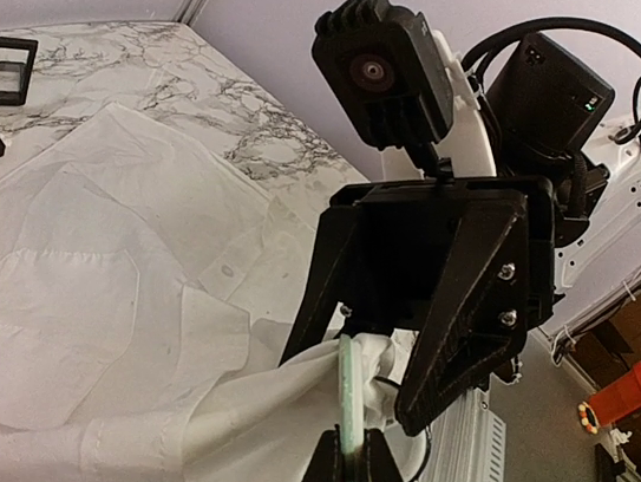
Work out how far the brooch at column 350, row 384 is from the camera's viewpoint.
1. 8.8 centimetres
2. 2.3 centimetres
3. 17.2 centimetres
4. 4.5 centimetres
1.
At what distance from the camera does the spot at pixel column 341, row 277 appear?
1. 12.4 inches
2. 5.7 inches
2.
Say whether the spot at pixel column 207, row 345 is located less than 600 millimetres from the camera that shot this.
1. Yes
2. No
1.
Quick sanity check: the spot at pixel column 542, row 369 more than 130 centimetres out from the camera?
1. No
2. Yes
1.
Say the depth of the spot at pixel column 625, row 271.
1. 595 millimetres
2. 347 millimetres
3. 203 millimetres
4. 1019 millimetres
1.
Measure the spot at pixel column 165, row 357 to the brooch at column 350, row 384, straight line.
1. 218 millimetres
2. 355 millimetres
1.
